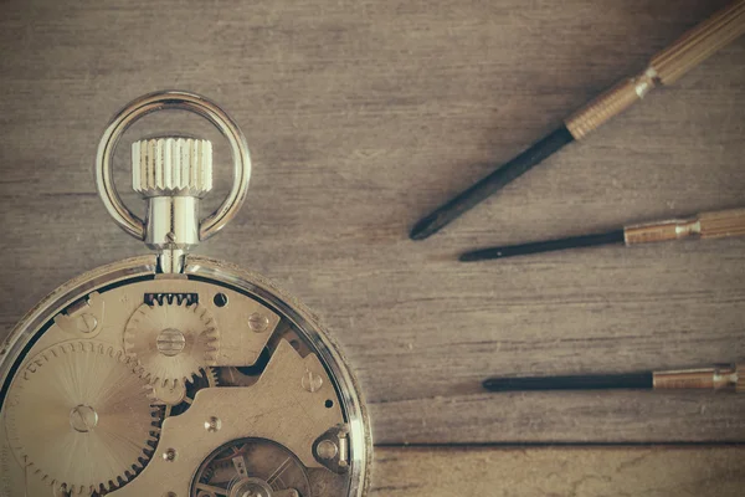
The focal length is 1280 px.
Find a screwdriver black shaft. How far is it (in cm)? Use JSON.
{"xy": [491, 184], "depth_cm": 19.0}
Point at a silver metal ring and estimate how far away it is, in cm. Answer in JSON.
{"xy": [164, 104], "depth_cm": 17.0}
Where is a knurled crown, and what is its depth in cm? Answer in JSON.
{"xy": [171, 167], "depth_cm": 16.7}
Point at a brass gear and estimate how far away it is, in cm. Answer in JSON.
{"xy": [171, 341], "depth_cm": 16.8}
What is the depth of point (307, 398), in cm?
17.0
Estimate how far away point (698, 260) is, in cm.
19.4
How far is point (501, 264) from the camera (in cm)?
19.4
